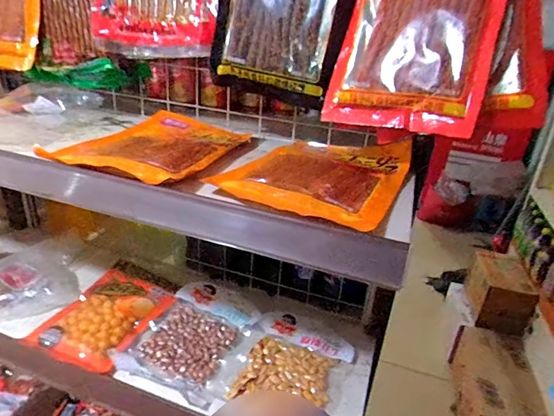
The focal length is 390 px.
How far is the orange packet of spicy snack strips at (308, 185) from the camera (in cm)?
49.7
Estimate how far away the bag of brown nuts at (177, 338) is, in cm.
67.0
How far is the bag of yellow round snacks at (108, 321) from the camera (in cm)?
69.4
